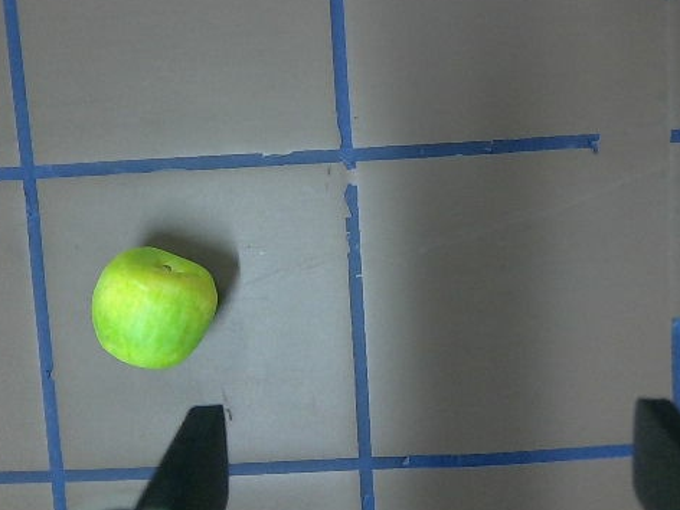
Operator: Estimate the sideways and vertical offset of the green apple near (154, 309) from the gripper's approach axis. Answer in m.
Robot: 0.157 metres left; 0.059 metres down.
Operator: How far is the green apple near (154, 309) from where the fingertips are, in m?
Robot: 0.315 metres.
